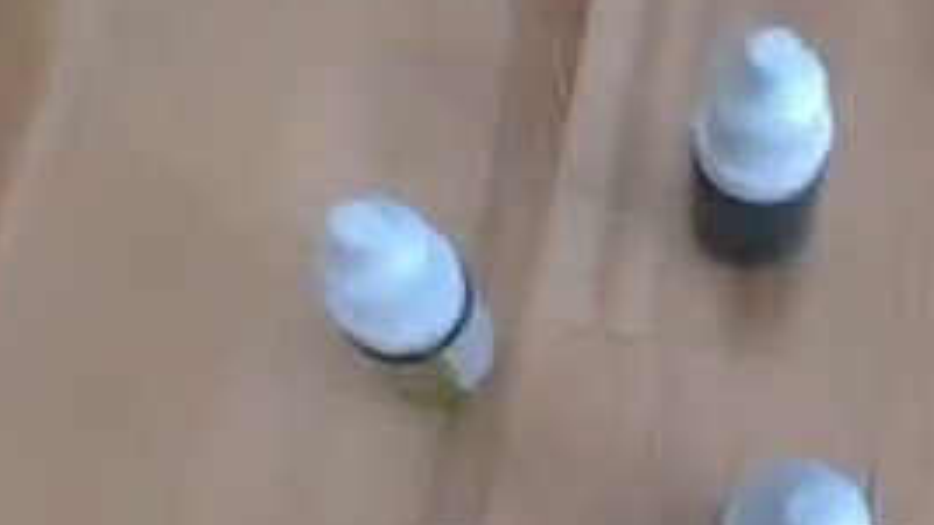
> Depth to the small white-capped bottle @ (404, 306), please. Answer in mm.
140 mm
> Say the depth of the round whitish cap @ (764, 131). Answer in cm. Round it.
14 cm
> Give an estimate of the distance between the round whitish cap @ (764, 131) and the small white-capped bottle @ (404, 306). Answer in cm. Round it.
5 cm
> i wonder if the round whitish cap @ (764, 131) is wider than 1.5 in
no
